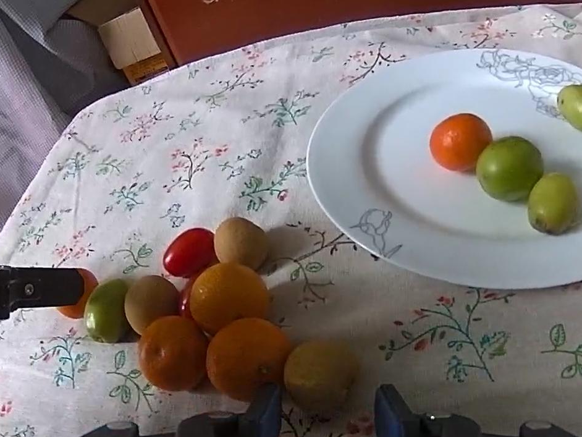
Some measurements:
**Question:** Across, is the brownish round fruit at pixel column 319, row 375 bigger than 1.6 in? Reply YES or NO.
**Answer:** NO

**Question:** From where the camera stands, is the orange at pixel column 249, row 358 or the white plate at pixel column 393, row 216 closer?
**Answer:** the orange

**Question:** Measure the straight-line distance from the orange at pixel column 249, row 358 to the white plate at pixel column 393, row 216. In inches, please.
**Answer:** 3.8 in

